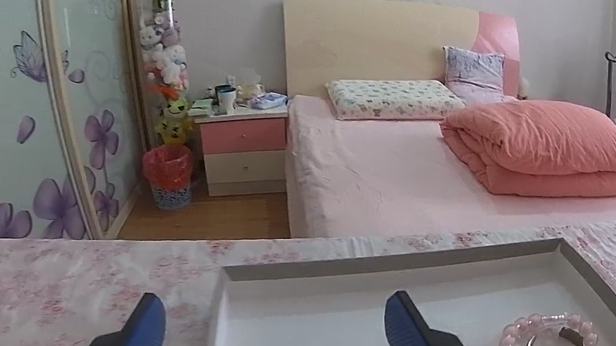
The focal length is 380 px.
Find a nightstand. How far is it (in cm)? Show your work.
Position in the image: (241, 143)
Endpoints: (240, 106), (245, 193)
Apparent size = sqrt((245 - 240)**2 + (193 - 106)**2) = 87 px
Real size ~ 47.0 cm
Depth = focal length * real size / apparent size = 380 * 47.0 / 87 = 205.3 cm
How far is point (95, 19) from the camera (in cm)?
150.5
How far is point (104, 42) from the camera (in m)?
1.624
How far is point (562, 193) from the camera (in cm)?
99.6
